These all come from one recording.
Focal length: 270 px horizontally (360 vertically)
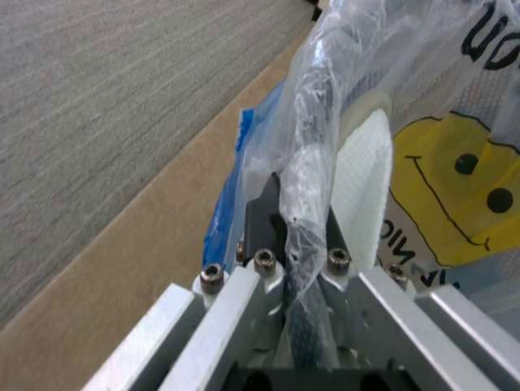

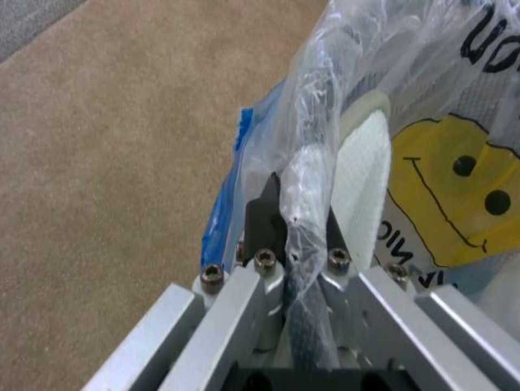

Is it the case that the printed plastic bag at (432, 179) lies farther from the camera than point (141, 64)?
no
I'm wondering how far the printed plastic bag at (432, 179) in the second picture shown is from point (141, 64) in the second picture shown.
approx 20.6 in
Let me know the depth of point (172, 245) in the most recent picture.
Roughly 15.7 in from the viewpoint.
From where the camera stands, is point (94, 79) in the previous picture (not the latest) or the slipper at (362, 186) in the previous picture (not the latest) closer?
The closer one is the slipper at (362, 186) in the previous picture (not the latest).
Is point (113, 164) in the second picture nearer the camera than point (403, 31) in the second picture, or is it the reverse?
The closer one is point (403, 31) in the second picture.
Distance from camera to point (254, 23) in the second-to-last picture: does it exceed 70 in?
no
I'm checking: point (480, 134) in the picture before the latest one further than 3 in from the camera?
yes
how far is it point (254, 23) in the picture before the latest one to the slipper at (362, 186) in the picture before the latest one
My estimate is 39.8 in.
